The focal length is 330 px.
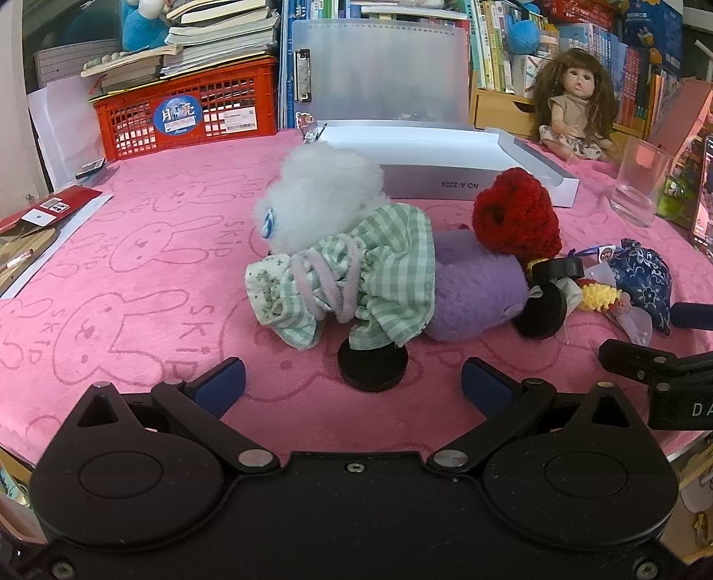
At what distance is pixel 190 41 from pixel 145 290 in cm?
50.0

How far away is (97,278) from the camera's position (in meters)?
0.217

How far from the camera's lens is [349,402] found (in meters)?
0.147

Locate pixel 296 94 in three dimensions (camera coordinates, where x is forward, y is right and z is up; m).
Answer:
(0.501, -0.100, 0.320)

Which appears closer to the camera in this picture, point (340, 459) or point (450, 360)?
point (340, 459)

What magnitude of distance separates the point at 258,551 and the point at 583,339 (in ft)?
0.679

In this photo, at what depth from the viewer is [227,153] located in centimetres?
46.8

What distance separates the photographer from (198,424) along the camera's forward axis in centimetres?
7.0

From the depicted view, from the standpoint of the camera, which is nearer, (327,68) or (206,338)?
(206,338)

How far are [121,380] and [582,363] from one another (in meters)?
0.264

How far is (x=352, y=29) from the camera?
46.5 cm

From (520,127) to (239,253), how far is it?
625mm

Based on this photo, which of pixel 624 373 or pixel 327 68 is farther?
pixel 327 68

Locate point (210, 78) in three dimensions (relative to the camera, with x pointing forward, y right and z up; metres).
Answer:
(0.475, -0.260, 0.363)

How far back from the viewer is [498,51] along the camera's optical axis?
0.542 m

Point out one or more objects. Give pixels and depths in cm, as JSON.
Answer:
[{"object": "red crocheted doll", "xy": [517, 214], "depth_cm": 14.6}, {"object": "pink cloth", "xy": [134, 268], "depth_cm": 22.7}]

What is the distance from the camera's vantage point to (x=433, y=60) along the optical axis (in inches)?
19.89

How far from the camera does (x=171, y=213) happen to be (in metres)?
0.302
